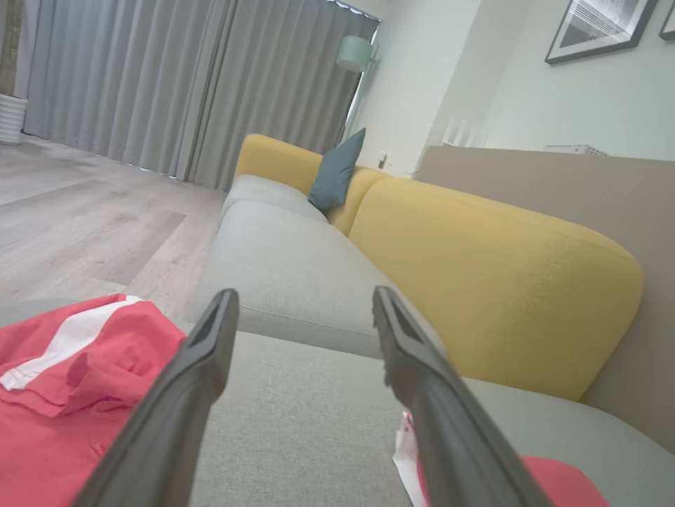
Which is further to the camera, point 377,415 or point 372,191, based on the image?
point 372,191

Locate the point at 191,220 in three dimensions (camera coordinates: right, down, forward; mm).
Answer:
(-967, -223, 2215)

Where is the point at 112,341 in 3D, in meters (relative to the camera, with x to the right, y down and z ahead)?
(-0.210, 0.082, 0.297)

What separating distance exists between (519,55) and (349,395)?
2091 millimetres

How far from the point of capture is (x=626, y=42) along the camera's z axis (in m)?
1.272

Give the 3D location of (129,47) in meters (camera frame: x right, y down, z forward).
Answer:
(-1.932, -1.932, 3.053)

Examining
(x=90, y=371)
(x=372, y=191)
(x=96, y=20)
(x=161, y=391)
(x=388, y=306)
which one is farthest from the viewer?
(x=96, y=20)

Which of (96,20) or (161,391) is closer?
(161,391)

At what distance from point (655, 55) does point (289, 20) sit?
3.086 m

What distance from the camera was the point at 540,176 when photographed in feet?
3.903

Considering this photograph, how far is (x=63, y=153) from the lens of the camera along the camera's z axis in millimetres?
2748

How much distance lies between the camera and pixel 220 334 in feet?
0.265

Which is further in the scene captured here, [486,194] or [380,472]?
[486,194]

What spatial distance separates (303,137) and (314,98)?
0.398m

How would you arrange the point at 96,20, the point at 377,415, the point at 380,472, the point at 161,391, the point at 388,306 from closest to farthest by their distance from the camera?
the point at 161,391 → the point at 388,306 → the point at 380,472 → the point at 377,415 → the point at 96,20

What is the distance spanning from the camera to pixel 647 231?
845 mm

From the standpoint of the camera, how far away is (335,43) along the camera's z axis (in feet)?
11.559

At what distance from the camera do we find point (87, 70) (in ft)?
9.890

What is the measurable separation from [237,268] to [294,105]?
3.249 meters

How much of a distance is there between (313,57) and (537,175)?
9.870ft

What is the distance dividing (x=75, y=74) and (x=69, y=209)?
7.442 ft

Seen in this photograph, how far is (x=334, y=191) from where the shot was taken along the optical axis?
1952 millimetres

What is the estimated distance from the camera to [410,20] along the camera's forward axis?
2.735 metres
